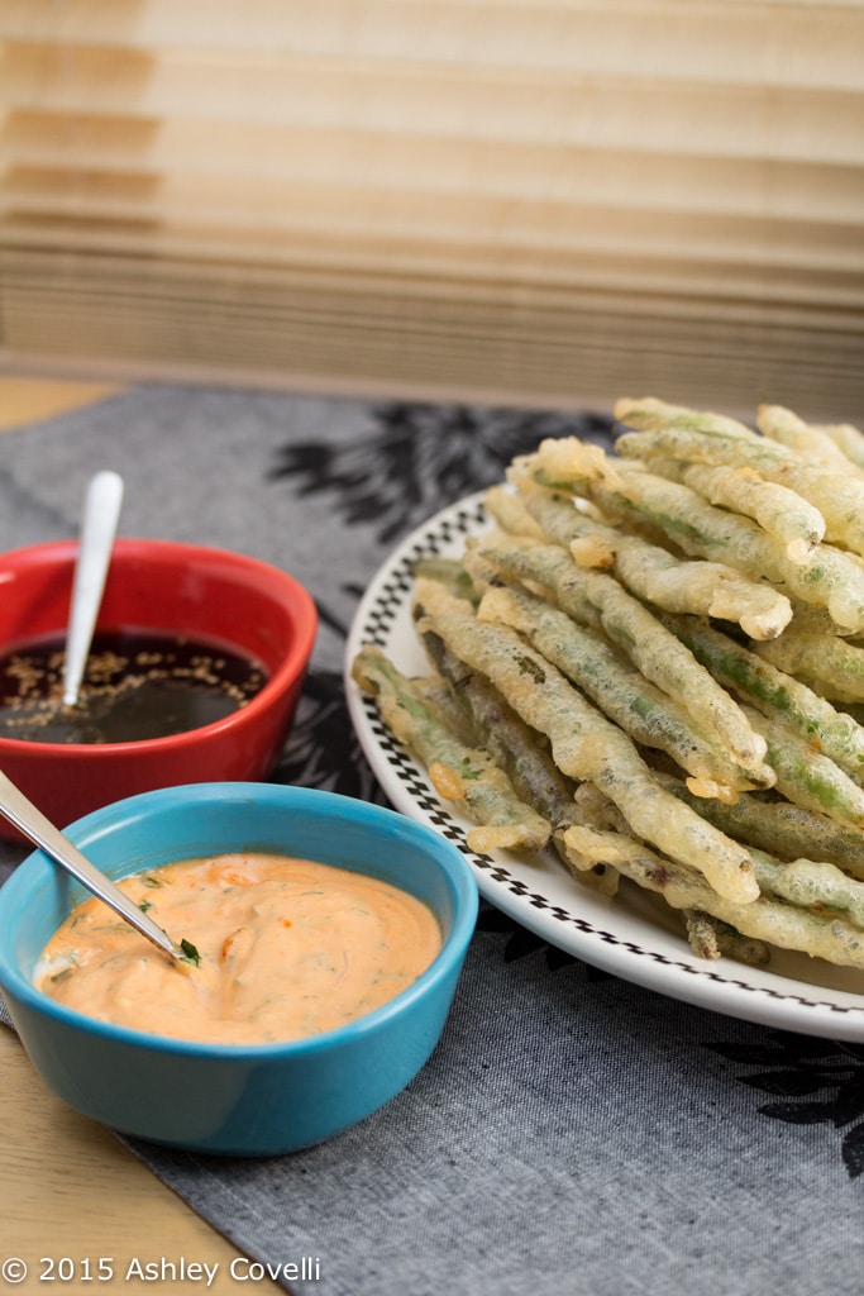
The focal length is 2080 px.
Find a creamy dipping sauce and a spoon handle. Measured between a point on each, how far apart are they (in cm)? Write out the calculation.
Creamy dipping sauce: at (244, 951), depth ~ 43.3 cm
Spoon handle: at (90, 573), depth ~ 56.0 cm
Offset across the image ~ 9.9 cm
Depth offset = 56.0 - 43.3 = 12.7 cm
Straight-line distance = sqrt(offset across the image**2 + depth offset**2) = sqrt(9.9**2 + 12.7**2) = 16.1 cm
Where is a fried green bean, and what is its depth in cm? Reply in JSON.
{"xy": [586, 739], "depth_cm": 46.7}
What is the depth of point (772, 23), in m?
0.735
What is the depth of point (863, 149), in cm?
74.5
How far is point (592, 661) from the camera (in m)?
0.482
